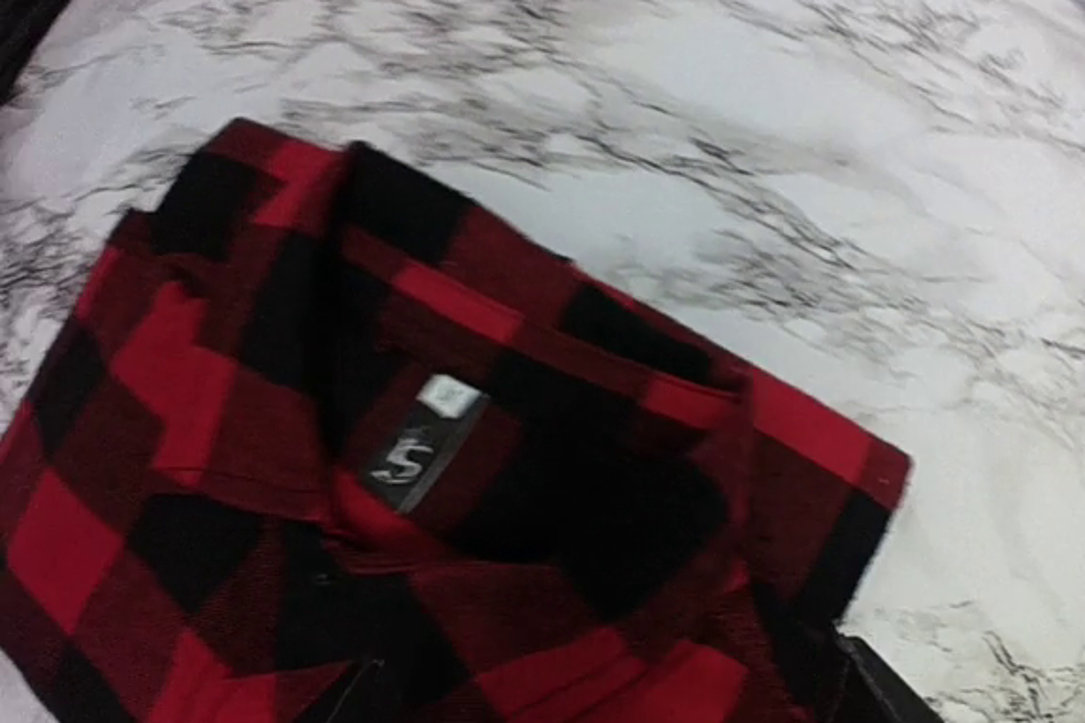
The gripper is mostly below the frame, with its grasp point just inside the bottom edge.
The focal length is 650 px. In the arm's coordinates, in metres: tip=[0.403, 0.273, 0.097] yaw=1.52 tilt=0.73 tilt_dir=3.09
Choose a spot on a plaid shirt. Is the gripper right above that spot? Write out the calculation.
Plaid shirt: pixel (562, 635)
Spot straight below the gripper: (591, 649)
Offset right in the image ≈ -0.007 m
Offset up in the image ≈ 0.004 m
Image right, in the arm's axes = (cos(yaw), sin(yaw)) = (cos(1.52), sin(1.52)) = (0.051, 0.999)
Image up, in the arm's axes = (-sin(yaw), cos(yaw)) = (-0.999, 0.051)
Move = offset right · image right + offset up · image up = -0.007 · (0.051, 0.999) + 0.004 · (-0.999, 0.051) = (-0.004, -0.007) m
New position = tip + move = (0.403, 0.273) + (-0.004, -0.007) = (0.399, 0.266) m
Length of the move = √((-0.004)² + (-0.007)²) = 0.008 m
Lined up (within 0.02 m)? 0.008 < 0.02, so yes
